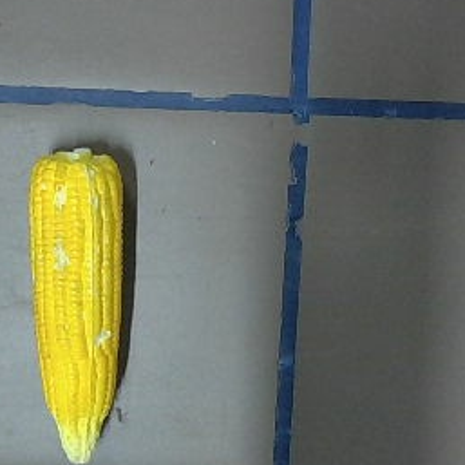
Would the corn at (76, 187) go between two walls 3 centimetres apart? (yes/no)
no
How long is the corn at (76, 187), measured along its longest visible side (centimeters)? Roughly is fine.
18
